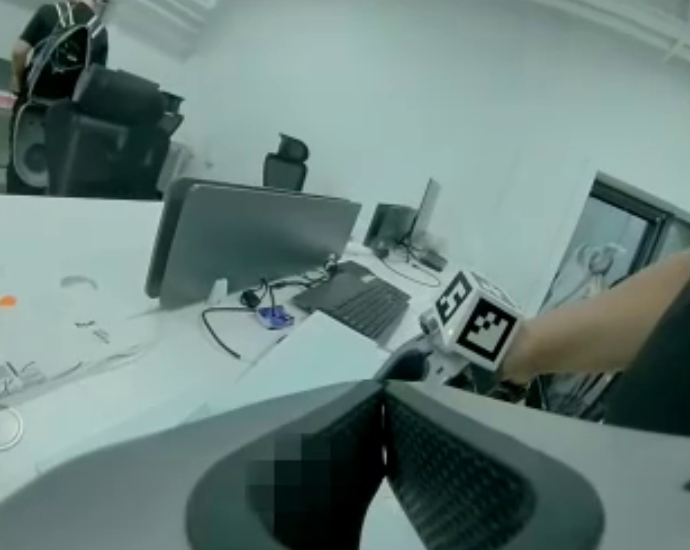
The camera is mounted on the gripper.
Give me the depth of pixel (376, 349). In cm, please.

65.7 cm.

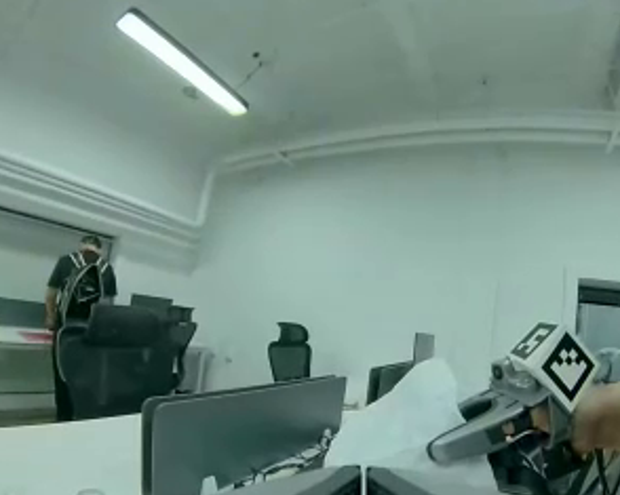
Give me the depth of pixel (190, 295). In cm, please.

408.9 cm.

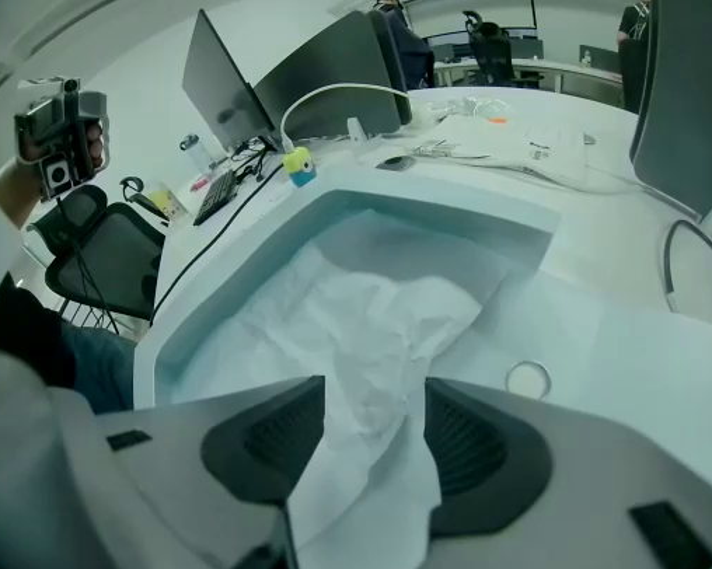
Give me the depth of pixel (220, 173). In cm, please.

90.5 cm.

